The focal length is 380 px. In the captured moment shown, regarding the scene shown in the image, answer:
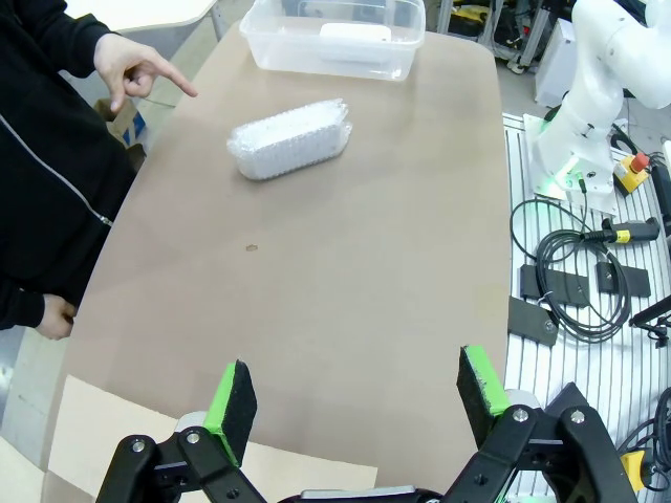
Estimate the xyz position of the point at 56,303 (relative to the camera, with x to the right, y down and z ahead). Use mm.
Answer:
(-503, 86, 552)

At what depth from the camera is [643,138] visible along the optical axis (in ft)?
5.756

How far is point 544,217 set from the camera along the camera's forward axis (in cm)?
69.2

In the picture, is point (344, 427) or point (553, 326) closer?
point (344, 427)

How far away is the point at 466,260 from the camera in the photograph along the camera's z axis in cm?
49.9

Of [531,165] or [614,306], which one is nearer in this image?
[614,306]

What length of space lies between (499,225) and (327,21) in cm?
57.0

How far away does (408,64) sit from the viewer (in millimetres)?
593

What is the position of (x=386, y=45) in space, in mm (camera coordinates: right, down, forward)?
(85, -343, 551)

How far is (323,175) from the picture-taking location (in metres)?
0.559

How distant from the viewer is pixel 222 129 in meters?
0.604

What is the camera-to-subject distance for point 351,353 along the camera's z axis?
0.451 meters

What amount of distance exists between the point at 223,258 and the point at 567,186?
0.693m

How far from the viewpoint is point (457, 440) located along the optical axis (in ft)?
1.325

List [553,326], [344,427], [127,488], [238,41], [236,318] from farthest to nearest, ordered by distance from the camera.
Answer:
[238,41] > [553,326] > [236,318] > [344,427] > [127,488]

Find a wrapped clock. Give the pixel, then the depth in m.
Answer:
(288, 139), 0.495 m

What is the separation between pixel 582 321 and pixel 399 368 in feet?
1.368

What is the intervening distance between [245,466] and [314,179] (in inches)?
15.74
